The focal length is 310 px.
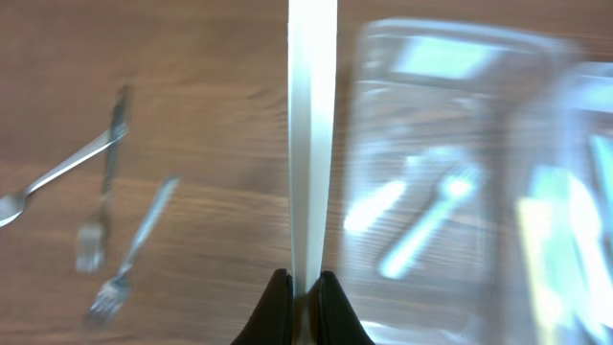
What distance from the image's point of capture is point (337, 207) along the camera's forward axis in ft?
1.14

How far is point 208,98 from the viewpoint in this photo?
0.36 m

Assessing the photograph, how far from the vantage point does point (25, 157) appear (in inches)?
13.47

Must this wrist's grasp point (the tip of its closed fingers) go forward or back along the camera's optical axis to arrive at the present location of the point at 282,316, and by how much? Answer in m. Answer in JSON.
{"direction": "back", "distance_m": 0.029}

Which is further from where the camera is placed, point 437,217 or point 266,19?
point 266,19

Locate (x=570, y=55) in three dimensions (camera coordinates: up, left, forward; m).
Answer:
(0.149, -0.331, 0.388)

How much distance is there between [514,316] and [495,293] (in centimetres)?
3.1

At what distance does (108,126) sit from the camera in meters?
0.35

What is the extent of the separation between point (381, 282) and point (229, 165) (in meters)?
0.21

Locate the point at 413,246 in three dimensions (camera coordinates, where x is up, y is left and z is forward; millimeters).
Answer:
(-81, -117, 344)

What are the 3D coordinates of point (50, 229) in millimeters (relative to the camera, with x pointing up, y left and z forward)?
(-60, 278, 332)

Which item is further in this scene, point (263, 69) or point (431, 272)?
point (263, 69)

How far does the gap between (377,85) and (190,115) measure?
0.22 metres

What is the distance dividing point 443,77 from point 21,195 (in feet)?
1.59

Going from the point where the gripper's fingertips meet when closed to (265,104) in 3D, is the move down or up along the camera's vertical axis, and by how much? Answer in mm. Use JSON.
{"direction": "up", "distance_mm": 113}

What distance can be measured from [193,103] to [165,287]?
20.6 cm

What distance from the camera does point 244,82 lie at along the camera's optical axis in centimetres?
36.4

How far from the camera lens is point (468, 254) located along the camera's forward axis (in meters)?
0.34

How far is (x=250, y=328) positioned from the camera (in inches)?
2.40

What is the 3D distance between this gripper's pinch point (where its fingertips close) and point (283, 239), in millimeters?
249

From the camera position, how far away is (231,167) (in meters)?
0.35

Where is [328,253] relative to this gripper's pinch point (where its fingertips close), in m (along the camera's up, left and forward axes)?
(-0.054, -0.023, 0.245)

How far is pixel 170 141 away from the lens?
0.35 metres

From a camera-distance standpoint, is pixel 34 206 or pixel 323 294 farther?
pixel 34 206

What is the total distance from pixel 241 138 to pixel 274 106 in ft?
0.17
